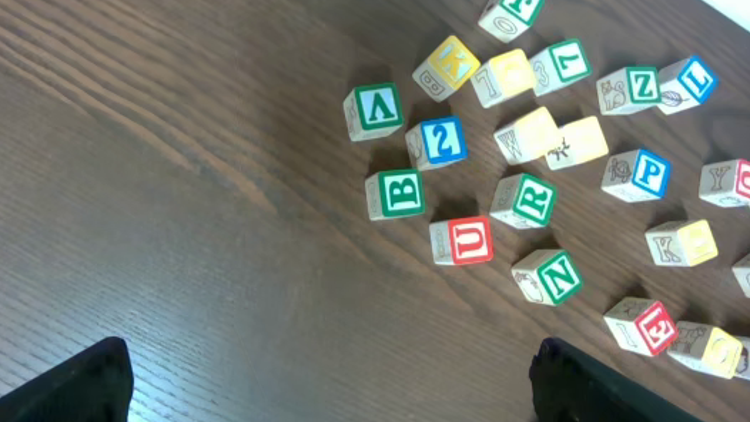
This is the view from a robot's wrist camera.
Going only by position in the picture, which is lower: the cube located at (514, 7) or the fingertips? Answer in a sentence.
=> The fingertips are lower in the picture.
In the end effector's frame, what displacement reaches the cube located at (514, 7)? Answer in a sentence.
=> The move is 13.6 cm to the right, 5.1 cm up and 29.6 cm forward.
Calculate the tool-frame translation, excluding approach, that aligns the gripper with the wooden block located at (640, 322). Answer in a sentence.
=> To line the gripper up with the wooden block located at (640, 322) in its own frame, it should move 22.5 cm to the right and 15.2 cm down.
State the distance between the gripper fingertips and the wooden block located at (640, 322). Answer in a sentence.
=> It measures 33.1 cm.
